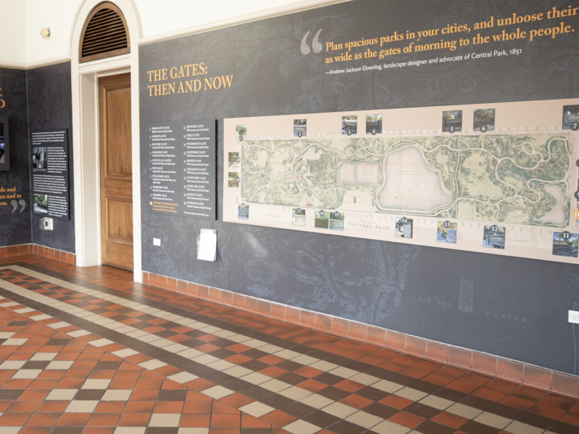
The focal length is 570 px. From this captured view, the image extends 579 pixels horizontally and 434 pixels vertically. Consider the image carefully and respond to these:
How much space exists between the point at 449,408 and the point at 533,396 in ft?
1.99

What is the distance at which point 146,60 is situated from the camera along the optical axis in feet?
19.8

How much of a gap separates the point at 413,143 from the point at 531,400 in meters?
1.81

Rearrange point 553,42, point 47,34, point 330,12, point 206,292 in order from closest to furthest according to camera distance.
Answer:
point 553,42 → point 330,12 → point 206,292 → point 47,34

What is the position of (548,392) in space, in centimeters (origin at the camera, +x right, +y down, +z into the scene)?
(159, 109, 367)

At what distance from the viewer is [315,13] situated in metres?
4.60

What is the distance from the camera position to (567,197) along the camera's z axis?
3.56m

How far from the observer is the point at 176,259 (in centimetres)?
596

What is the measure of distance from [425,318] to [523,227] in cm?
95

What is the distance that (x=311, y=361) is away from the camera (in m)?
4.05

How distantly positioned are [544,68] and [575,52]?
0.58 ft

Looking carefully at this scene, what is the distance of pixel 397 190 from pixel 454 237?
0.53m

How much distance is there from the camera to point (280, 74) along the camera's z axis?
488 cm

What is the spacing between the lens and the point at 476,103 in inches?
152

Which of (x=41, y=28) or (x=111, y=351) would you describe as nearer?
(x=111, y=351)

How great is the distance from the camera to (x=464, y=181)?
12.9 feet

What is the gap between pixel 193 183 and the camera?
5673mm

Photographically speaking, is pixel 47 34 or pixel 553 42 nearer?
pixel 553 42

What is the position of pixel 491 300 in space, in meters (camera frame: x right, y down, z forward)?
(1.32, 0.55, 3.89)

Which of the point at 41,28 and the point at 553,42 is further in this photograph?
the point at 41,28

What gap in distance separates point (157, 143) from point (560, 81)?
3.89 metres

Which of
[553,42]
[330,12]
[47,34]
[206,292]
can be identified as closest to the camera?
[553,42]

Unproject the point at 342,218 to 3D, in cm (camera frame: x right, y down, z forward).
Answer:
(41, 1, 456)
